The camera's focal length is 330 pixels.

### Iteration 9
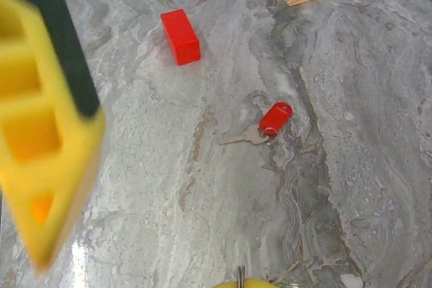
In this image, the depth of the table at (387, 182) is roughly 32.3 cm.

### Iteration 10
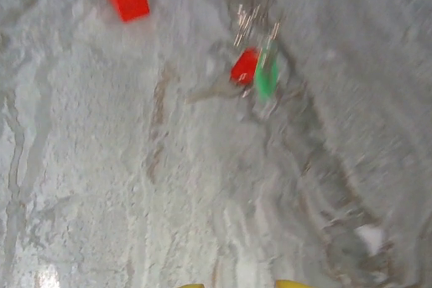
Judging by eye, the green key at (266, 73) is 29.7 cm from the camera.
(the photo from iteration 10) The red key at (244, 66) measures 1.9 cm across.
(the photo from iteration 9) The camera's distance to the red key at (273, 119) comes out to 34.9 cm.
